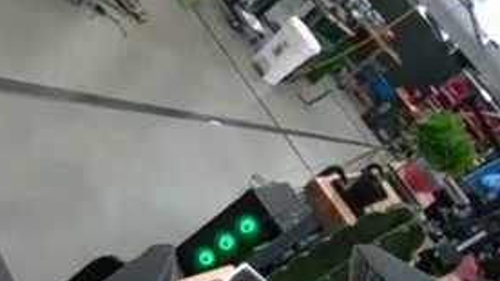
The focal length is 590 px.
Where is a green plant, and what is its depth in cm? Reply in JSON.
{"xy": [441, 140], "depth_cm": 187.2}
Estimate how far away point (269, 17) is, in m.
6.015
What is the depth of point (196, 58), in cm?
470.1
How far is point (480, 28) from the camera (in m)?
5.107
